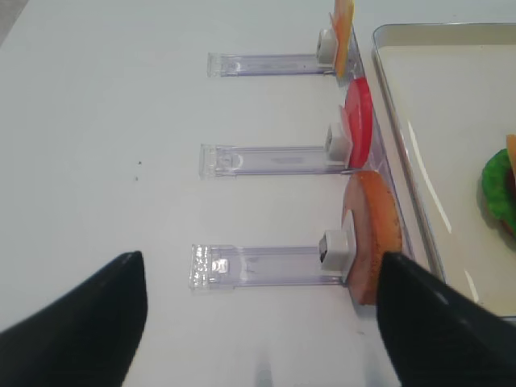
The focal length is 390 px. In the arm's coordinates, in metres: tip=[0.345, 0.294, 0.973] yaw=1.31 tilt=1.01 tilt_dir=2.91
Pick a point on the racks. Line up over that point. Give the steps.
Racks: at (266, 266)
Going straight down, the gripper lands at: (272, 384)
Offset right in the picture: about -0.003 m
Offset up in the picture: about 0.089 m
Picture right, in the arm's axes = (cos(yaw), sin(yaw)) = (cos(1.31), sin(1.31)) = (0.258, 0.966)
Picture up, in the arm's axes = (-sin(yaw), cos(yaw)) = (-0.966, 0.258)
Move = offset right * picture right + offset up * picture up = -0.003 * (0.258, 0.966) + 0.089 * (-0.966, 0.258) = (-0.087, 0.020) m
Target = tip + move = (0.345, 0.294) + (-0.087, 0.020) = (0.258, 0.314) m
Distance to move = sqrt((-0.087)^2 + 0.020^2) = 0.089 m
Lined up to begin with (within 0.02 m)? 0.089 >= 0.02, so no
